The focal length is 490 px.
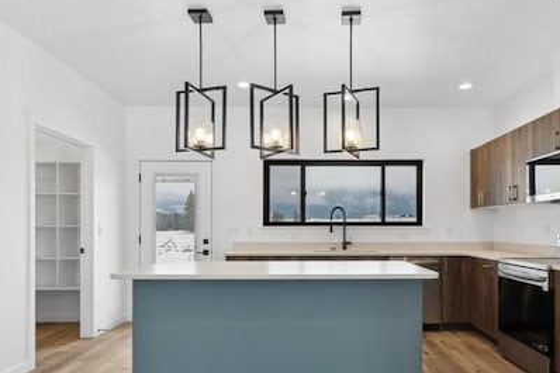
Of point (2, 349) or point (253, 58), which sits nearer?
point (2, 349)

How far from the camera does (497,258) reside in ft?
14.0

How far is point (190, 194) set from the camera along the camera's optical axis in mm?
6006

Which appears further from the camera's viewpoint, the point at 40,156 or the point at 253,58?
the point at 40,156

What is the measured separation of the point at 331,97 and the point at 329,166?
0.87 m

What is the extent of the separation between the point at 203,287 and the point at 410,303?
4.48ft

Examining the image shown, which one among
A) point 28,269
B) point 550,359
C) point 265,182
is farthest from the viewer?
point 265,182

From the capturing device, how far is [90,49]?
4281 mm

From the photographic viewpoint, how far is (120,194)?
586 cm

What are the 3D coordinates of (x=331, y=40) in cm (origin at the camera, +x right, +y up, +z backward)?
(40, 112, -385)

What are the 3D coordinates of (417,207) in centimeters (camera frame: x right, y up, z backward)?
(167, -26, -582)

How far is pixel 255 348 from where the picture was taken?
10.4 ft

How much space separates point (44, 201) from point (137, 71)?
2.25 metres

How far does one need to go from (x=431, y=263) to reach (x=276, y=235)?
187cm

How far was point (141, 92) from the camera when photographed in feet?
18.1

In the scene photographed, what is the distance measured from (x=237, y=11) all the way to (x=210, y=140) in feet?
2.92

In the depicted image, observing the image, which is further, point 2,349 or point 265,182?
point 265,182

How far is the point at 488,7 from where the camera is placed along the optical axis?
10.7ft

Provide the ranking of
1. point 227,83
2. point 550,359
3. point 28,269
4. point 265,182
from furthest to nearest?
point 265,182, point 227,83, point 28,269, point 550,359

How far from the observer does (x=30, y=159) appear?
4.00 metres

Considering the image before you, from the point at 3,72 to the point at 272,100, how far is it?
2601mm

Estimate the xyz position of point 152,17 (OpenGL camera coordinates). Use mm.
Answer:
(-879, 1168, -3584)

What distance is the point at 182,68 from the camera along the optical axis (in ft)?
15.3
